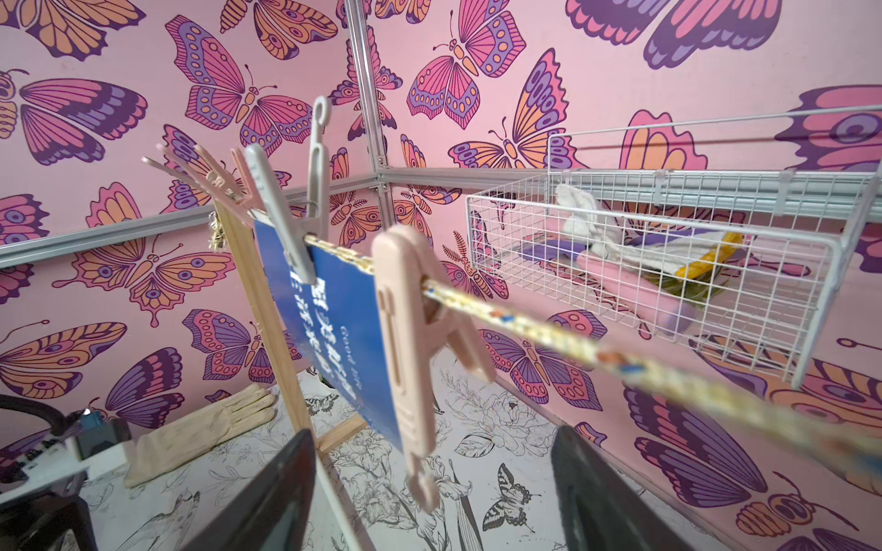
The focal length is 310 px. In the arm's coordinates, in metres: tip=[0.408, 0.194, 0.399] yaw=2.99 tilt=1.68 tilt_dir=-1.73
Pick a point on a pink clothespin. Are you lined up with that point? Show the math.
Pink clothespin: pixel (421, 326)
Spot straight below the gripper: (435, 446)
Offset right in the picture ≈ 0.001 m
Offset up in the picture ≈ -0.006 m (measured in the arm's xy plane; from this camera angle, the point appears above the landing spot)
Picture right, in the arm's axes = (cos(yaw), sin(yaw)) = (cos(2.99), sin(2.99)) = (-0.989, 0.151)
Picture up, in the arm's axes = (-sin(yaw), cos(yaw)) = (-0.151, -0.989)
Move = offset right * picture right + offset up * picture up = 0.001 * (-0.989, 0.151) + (-0.006) * (-0.151, -0.989) = (0.000, 0.006) m
New position = tip + move = (0.408, 0.194) + (0.000, 0.006) = (0.408, 0.200) m
Length of the move = sqrt(0.000^2 + 0.006^2) = 0.006 m
Lined up (within 0.02 m)? 0.006 < 0.02, so yes
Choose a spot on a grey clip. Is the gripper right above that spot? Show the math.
Grey clip: pixel (292, 228)
Spot straight below the gripper: (435, 446)
Offset right in the picture ≈ -0.056 m
Offset up in the picture ≈ 0.058 m
Picture right, in the arm's axes = (cos(yaw), sin(yaw)) = (cos(2.99), sin(2.99)) = (-0.989, 0.151)
Picture up, in the arm's axes = (-sin(yaw), cos(yaw)) = (-0.151, -0.989)
Move = offset right * picture right + offset up * picture up = -0.056 * (-0.989, 0.151) + 0.058 * (-0.151, -0.989) = (0.047, -0.066) m
New position = tip + move = (0.408, 0.194) + (0.047, -0.066) = (0.455, 0.128) m
Length of the move = sqrt(0.047^2 + (-0.066)^2) = 0.081 m
Lined up (within 0.02 m)? 0.081 >= 0.02, so no
